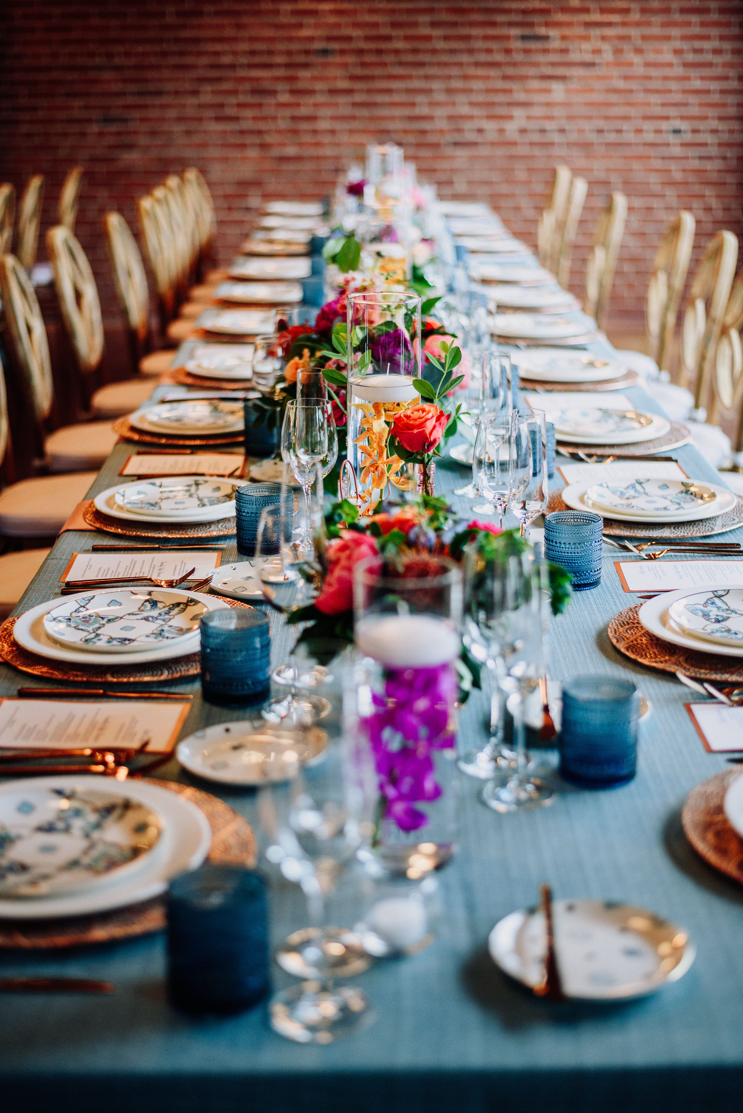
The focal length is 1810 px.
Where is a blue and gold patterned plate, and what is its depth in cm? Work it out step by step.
Location: (125, 620)
Edges: (43, 626), (206, 611)
Apparent size = √((206 - 43)² + (626 - 611)²) = 164 px
True size ≈ 20.7 cm
Distance from the camera = focal length · true size / apparent size = 1810 · 20.7 / 164 = 228.5 cm
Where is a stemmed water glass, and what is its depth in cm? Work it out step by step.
Location: (530, 469)
Edges: (523, 535), (535, 410)
Apparent size = √((535 - 523)² + (535 - 410)²) = 126 px
True size ≈ 16.7 cm
Distance from the camera = focal length · true size / apparent size = 1810 · 16.7 / 126 = 239.9 cm
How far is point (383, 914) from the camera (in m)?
1.687
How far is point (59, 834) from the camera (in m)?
1.823
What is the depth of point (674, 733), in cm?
204.6
